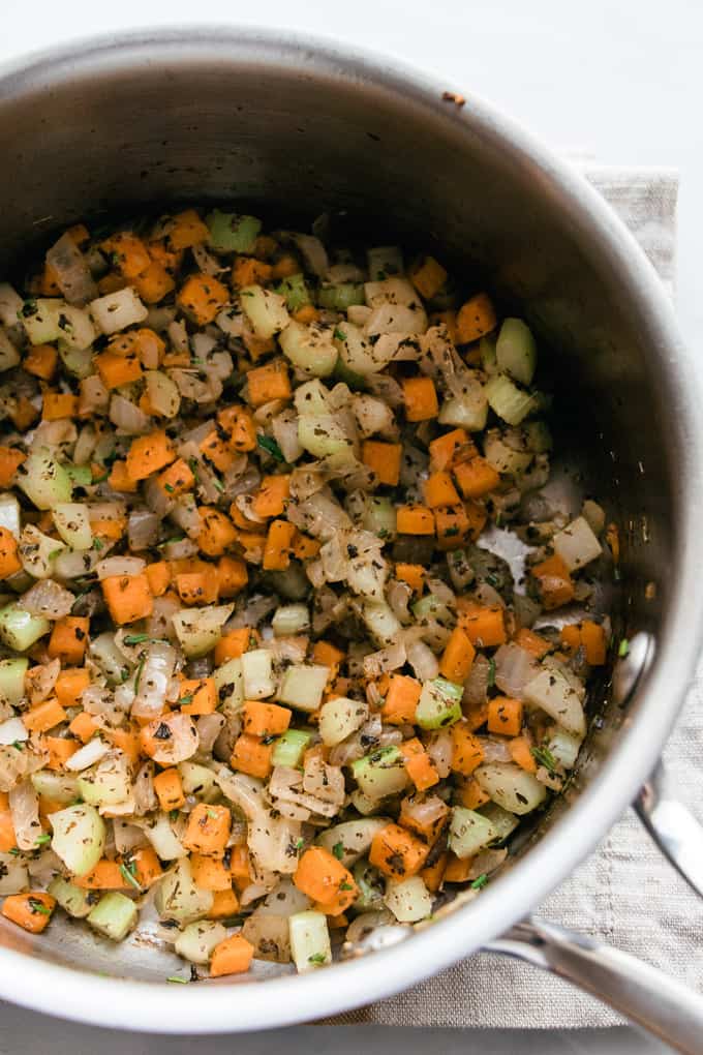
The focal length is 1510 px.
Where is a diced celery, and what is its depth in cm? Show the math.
Location: (510, 786)
Opposite edges: (477, 770), (542, 802)
Size in pixels = √((542 − 477)² + (802 − 770)²) = 72 px
Actual size ≈ 2.0 cm
Distance from the camera = focal length × actual size / size in pixels = 1510 × 2.0 / 72 = 41.9 cm
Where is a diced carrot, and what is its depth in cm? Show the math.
Location: (325, 879)
Opposite edges: (301, 857), (353, 903)
Size in pixels = √((353 − 301)² + (903 − 857)²) = 69 px
Actual size ≈ 1.8 cm
Distance from the camera = focal length × actual size / size in pixels = 1510 × 1.8 / 69 = 39.4 cm
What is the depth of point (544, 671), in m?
0.42
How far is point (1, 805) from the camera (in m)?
0.42
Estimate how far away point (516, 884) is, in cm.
34.5
